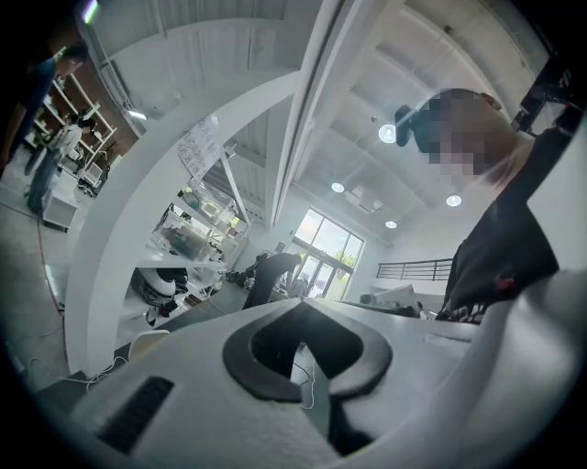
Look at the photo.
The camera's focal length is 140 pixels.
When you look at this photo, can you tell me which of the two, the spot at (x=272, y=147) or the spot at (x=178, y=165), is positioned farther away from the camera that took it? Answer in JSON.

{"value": "spot at (x=272, y=147)"}

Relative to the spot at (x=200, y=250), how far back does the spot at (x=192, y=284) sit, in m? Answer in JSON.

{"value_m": 0.26}

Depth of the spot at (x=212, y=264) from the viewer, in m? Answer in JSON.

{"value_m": 1.66}

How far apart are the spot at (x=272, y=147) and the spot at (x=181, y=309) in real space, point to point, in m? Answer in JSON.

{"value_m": 2.52}

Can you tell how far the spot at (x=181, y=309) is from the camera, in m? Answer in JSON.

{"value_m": 1.38}

